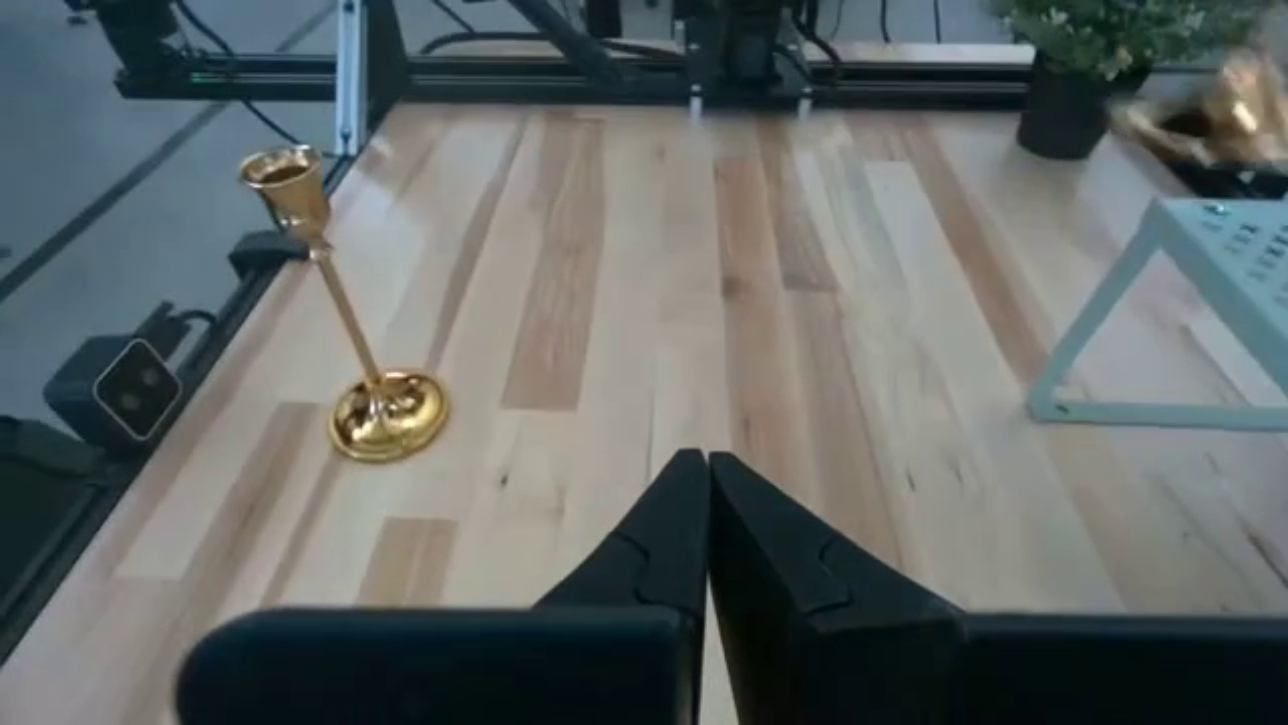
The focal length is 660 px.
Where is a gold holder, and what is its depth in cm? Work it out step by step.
Pixel: (387, 421)
Opposite edges: (296, 146), (403, 458)
Size in the image = √((403 − 296)² + (458 − 146)²) = 330 px
True size ≈ 16.3 cm
Depth = focal length × true size ÷ size in the image = 660 × 16.3 ÷ 330 = 32.6 cm
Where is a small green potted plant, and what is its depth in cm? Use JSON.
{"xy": [1101, 39], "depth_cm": 46.4}
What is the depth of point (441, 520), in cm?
32.1
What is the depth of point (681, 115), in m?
0.63
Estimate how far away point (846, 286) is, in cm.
44.7
